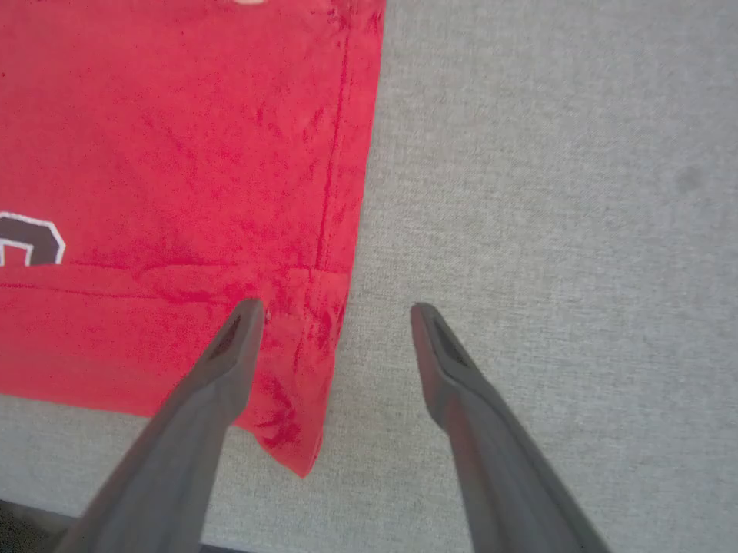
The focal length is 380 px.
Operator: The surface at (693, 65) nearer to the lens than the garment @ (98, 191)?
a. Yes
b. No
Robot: b.
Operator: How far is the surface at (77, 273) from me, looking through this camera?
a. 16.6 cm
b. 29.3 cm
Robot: a.
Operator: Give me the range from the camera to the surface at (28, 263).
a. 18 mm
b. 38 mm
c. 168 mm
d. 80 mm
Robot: c.
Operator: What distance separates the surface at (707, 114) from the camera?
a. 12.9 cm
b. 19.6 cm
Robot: b.
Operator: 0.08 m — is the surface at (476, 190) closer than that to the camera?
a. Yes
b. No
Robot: b.
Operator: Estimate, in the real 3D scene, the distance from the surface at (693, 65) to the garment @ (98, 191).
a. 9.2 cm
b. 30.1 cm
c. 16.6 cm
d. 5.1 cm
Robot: b.
